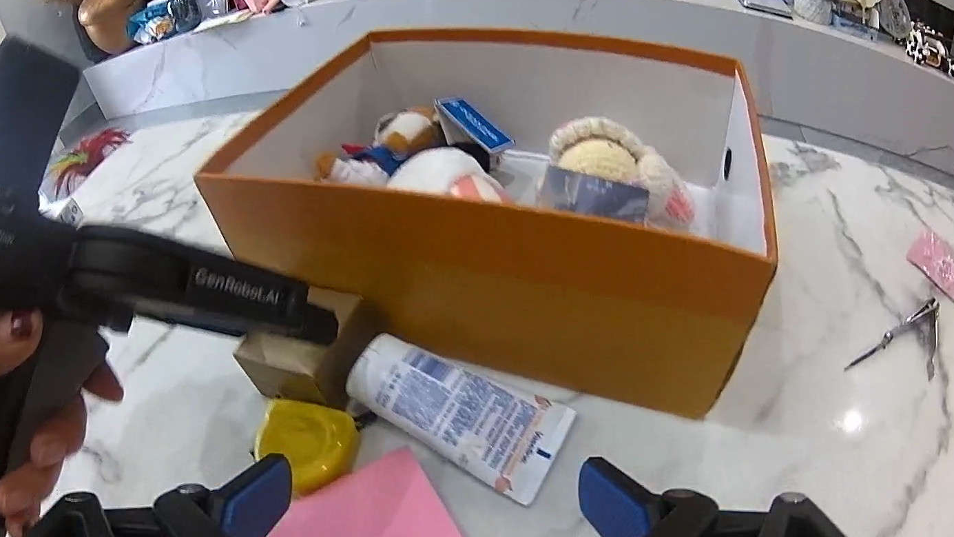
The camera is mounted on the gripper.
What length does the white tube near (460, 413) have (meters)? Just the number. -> 0.108
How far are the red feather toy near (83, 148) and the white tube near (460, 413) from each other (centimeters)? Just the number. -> 73.5
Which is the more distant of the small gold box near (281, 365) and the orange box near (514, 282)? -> small gold box
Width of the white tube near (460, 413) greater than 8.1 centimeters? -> No
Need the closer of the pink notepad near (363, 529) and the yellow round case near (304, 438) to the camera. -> pink notepad
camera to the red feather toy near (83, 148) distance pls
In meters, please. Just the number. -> 0.605
